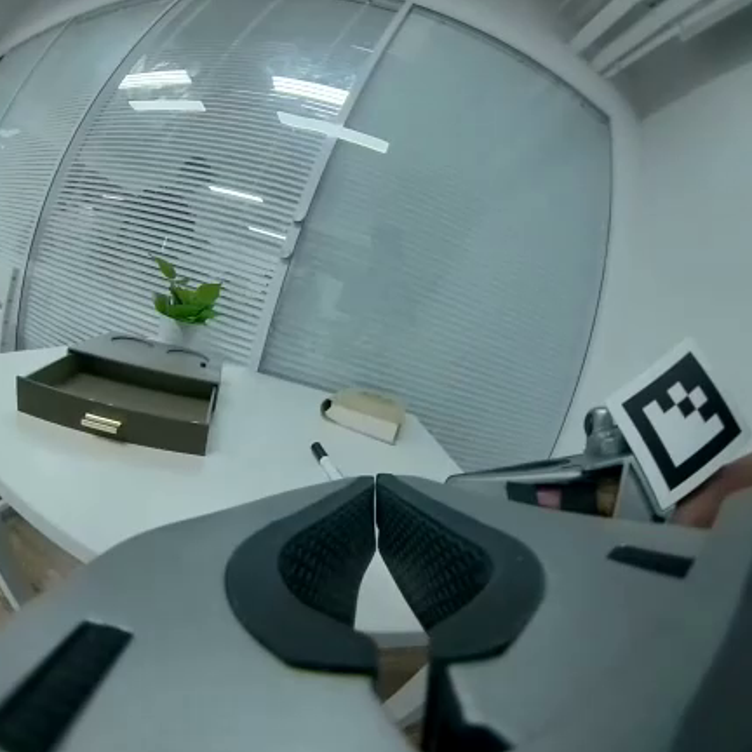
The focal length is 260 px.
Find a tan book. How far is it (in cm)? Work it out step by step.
Pixel: (371, 415)
Opposite edges: (333, 398), (401, 425)
Size in the image = √((401 − 333)² + (425 − 398)²) = 73 px
Physical size ≈ 15.0 cm
Depth = focal length × physical size ÷ size in the image = 260 × 15.0 ÷ 73 = 53.4 cm
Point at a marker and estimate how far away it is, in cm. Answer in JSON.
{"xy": [317, 451], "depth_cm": 35.3}
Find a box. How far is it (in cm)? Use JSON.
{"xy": [155, 402], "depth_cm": 31.3}
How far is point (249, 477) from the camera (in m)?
0.256
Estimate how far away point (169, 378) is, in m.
0.339
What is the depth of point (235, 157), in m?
0.612
